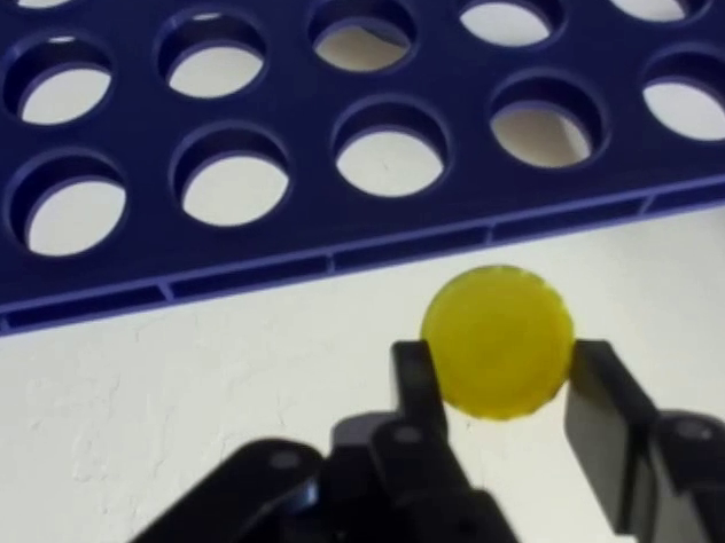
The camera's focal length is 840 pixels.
camera range to the yellow chip seen at (497, 338): 6.5 inches
range the yellow chip seen at (497, 338) to the surface at (187, 525): 3.2 inches
distant one of the surface at (187, 525), the surface at (422, 256): The surface at (422, 256)
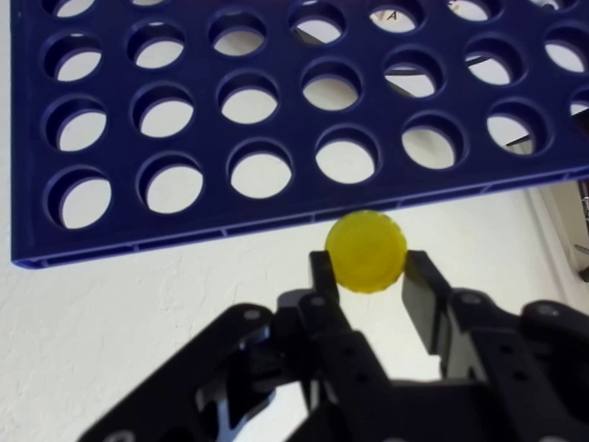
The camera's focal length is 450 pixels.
camera range to the yellow chip seen at (365, 250): 6.4 inches
range the yellow chip seen at (365, 250) to the surface at (418, 245): 20.4 inches
distant one of the surface at (348, 388), the surface at (500, 272): The surface at (500, 272)
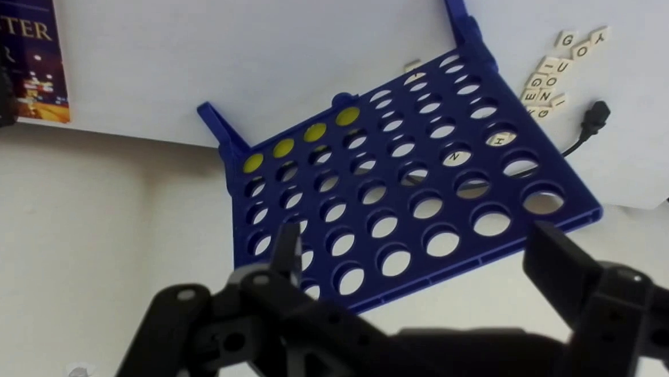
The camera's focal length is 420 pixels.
camera range to the table seen at (311, 39): 15.5 inches
range the table seen at (311, 39) to the surface at (476, 194): 8.3 inches
distant one of the surface at (476, 194), the surface at (494, 32): The surface at (494, 32)
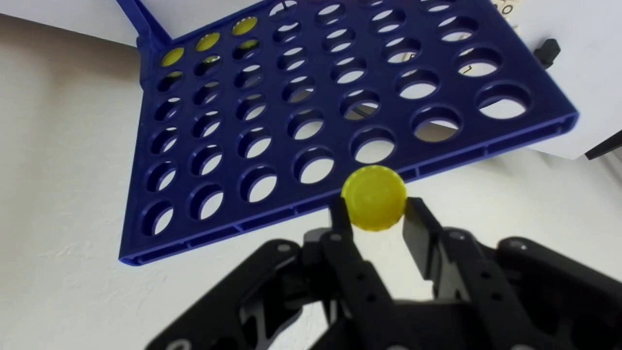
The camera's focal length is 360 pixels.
camera range to the yellow chip seen at (374, 194): 6.6 inches
range the surface at (279, 62) to the yellow chip seen at (374, 194): 5.3 inches
distant one of the surface at (389, 130), the surface at (276, 108): The surface at (276, 108)
